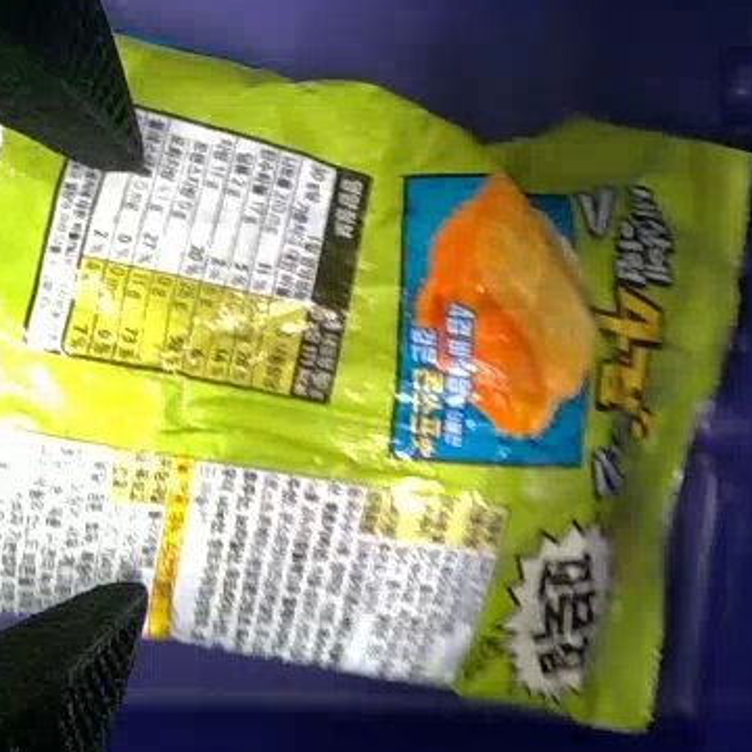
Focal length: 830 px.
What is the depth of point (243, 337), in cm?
18.6
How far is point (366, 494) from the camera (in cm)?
19.6
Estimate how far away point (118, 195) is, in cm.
18.0
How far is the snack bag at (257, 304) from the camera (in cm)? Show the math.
True size ≈ 13.8 cm
Endpoints: (228, 650), (277, 75)
Size in the image = sqrt((277 - 228)^2 + (650 - 75)^2) = 577 px
Depth = focal length * true size / size in the image = 830 * 13.8 / 577 = 19.9 cm
